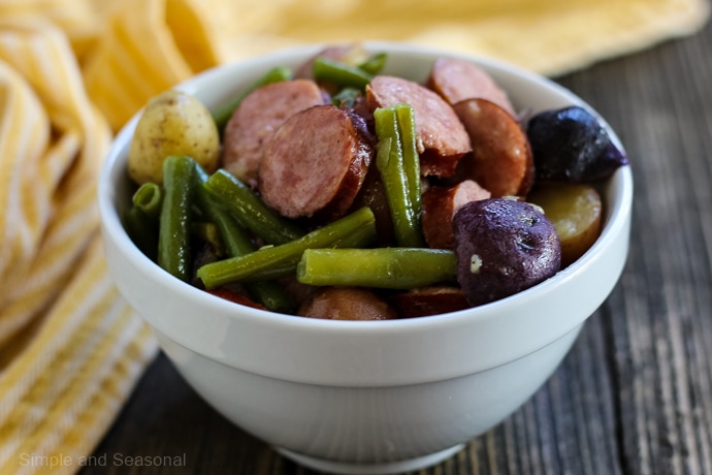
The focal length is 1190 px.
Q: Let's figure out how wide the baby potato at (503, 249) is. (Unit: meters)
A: 0.026
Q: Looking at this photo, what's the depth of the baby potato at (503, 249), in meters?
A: 0.294
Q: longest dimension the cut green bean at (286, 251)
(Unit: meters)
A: 0.048
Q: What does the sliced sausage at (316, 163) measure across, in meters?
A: 0.033
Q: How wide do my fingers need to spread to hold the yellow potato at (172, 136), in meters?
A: 0.027
